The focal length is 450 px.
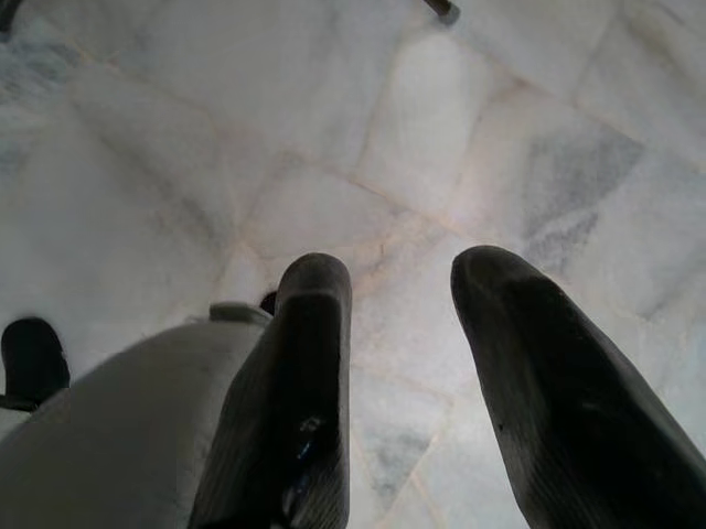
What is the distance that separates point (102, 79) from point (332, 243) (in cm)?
39.8

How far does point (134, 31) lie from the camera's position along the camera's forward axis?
0.629 metres

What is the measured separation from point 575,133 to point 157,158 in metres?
0.624

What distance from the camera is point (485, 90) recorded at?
26.51 inches

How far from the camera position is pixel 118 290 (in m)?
0.620

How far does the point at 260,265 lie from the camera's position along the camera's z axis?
2.089ft

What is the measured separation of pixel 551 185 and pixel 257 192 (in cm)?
44.2

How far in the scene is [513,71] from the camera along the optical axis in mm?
678

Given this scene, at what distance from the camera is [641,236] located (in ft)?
2.272

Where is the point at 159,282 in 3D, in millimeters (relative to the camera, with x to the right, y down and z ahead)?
(-275, 33, 624)

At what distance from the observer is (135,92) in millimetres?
627

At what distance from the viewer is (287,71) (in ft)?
2.122

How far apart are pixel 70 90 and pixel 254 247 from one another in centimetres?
33.7

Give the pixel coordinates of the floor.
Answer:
(222, 131)

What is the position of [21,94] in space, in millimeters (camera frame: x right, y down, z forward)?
(-463, -229, 615)
